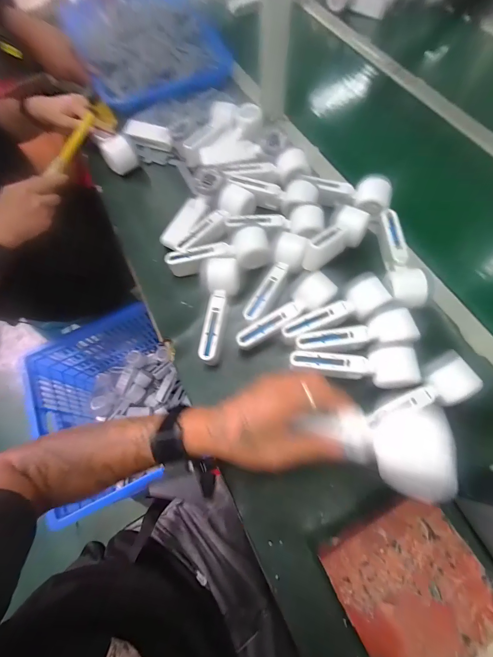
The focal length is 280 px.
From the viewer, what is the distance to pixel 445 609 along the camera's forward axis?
0.269 m

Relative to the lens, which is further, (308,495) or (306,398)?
(308,495)

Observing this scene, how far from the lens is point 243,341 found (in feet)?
1.310

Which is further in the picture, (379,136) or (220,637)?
(379,136)

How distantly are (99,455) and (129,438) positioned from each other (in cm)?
3.4

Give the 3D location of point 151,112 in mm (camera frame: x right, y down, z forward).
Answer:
(-213, -485, 647)

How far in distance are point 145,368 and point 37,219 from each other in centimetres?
62.0

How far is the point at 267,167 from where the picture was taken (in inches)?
20.74

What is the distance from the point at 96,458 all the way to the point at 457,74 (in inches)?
52.36

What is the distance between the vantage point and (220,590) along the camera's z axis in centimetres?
39.9

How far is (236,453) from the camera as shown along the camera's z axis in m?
0.268

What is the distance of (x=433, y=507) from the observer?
30.7cm

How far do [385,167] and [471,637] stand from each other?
3.103 feet

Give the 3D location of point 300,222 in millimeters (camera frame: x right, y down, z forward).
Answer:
(92, -178, 477)

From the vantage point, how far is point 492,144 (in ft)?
2.048

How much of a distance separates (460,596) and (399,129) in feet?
3.080

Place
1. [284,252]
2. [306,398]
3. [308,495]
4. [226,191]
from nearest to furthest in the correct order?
[306,398], [308,495], [284,252], [226,191]

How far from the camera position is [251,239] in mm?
466

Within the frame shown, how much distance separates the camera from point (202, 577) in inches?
15.83

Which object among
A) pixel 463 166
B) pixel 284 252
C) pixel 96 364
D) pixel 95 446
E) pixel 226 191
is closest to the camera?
pixel 95 446

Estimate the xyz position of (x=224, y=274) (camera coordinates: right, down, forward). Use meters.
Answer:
(-0.033, -0.082, 0.433)

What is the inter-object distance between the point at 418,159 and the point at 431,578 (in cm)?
87.6

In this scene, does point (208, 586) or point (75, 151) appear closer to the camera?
point (208, 586)
